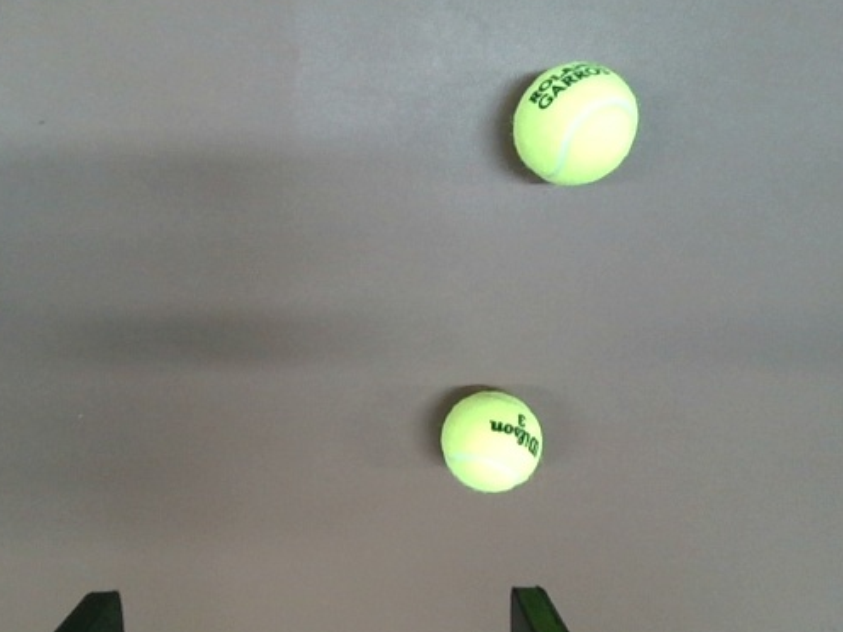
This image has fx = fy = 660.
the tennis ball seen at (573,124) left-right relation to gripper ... right
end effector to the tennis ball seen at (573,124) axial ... 21.1 cm
